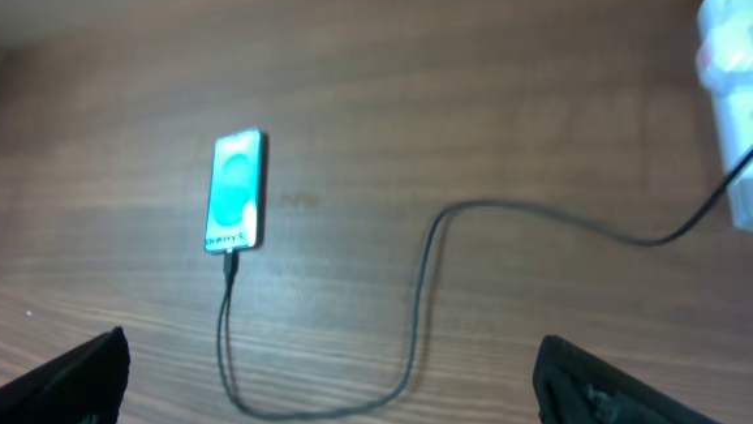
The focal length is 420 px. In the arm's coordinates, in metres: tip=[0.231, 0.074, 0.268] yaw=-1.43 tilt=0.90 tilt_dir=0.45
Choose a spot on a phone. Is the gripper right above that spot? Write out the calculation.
Phone: pixel (236, 189)
Going straight down, the gripper lands at: (460, 378)
Gap right in the picture ≈ -0.227 m
Gap up in the picture ≈ 0.202 m
Picture right, in the arm's axes = (cos(yaw), sin(yaw)) = (cos(-1.43), sin(-1.43)) = (0.140, -0.990)
Picture up, in the arm's axes = (-sin(yaw), cos(yaw)) = (0.990, 0.140)
Move = gap right × picture right + gap up × picture up = -0.227 × (0.140, -0.990) + 0.202 × (0.990, 0.140) = (0.168, 0.253) m
New position = tip + move = (0.231, 0.074) + (0.168, 0.253) = (0.399, 0.327) m
Distance to move = √(0.168² + 0.253²) = 0.304 m
Lined up (within 0.02 m)? 0.304 ≥ 0.02, so no
